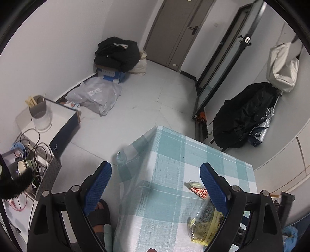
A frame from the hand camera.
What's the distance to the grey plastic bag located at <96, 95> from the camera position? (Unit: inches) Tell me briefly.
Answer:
Roughly 29.4 in.
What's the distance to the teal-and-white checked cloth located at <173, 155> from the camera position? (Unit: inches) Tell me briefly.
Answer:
Roughly 10.9 in.
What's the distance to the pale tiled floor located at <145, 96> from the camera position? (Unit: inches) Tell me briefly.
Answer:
Roughly 46.1 in.
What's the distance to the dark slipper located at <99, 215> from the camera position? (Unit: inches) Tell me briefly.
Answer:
Roughly 14.8 in.
